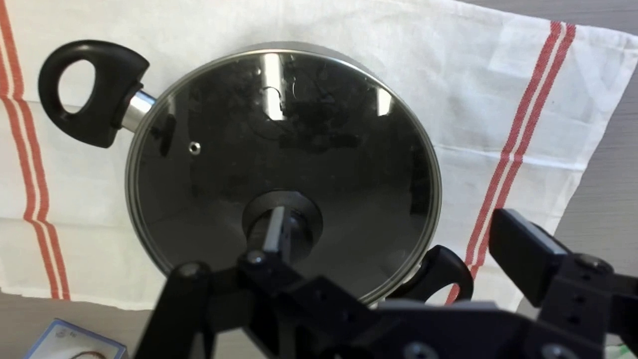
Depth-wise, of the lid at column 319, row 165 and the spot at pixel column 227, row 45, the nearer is the lid at column 319, row 165.
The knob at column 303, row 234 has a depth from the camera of 247 mm.
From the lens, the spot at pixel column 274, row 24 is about 322 mm away.
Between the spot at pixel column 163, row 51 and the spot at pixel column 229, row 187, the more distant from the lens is the spot at pixel column 163, row 51.
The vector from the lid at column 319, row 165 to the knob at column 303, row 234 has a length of 51 mm.
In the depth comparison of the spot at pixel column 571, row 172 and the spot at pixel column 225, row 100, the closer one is the spot at pixel column 225, row 100.
